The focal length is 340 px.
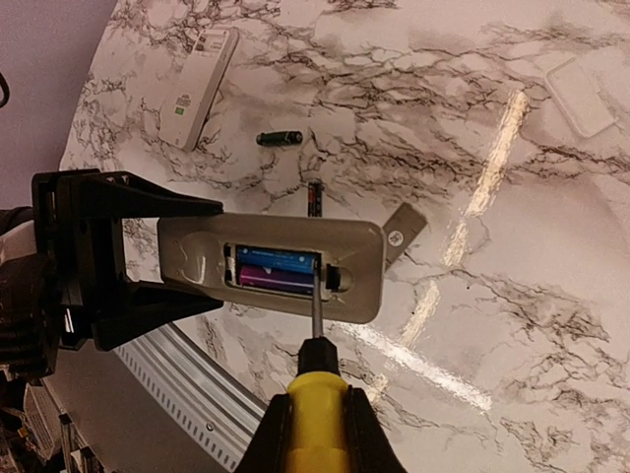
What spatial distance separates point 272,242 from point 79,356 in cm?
59.8

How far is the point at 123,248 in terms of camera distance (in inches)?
8.20

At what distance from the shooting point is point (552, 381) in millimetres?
187

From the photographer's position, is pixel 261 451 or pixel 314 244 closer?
pixel 261 451

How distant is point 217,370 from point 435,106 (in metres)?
0.325

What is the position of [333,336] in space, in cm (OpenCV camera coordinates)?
(2.1, 8.4, 27.1)

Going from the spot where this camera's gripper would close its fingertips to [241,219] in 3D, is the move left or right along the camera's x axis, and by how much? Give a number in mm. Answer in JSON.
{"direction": "left", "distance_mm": 35}

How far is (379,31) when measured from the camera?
24.6 centimetres

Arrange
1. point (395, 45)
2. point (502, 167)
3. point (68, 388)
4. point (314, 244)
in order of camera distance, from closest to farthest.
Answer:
point (314, 244)
point (502, 167)
point (395, 45)
point (68, 388)

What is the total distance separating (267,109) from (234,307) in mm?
190

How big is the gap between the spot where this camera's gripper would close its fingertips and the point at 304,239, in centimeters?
7.8

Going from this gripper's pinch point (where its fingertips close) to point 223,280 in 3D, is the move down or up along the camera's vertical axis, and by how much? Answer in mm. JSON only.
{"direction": "up", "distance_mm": 27}

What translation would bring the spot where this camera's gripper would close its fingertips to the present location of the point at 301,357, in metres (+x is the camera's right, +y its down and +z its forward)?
(-0.004, -0.012, 0.011)

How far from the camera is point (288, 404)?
0.281 feet

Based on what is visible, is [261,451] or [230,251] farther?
[230,251]

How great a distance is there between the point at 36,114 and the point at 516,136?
2.464ft

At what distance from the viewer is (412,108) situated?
23.6cm

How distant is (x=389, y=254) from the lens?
0.247 metres

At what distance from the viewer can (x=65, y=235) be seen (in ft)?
0.472

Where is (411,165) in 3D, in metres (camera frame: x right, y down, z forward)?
(0.077, -0.051, 0.239)

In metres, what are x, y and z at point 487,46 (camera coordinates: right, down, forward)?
(0.136, -0.141, 0.205)

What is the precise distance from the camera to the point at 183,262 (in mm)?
181

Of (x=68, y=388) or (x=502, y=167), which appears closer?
(x=502, y=167)

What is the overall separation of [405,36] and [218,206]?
0.659 feet

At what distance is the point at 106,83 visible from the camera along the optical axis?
0.454m

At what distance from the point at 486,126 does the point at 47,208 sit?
0.279 meters

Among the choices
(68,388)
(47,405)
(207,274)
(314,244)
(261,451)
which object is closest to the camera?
(261,451)
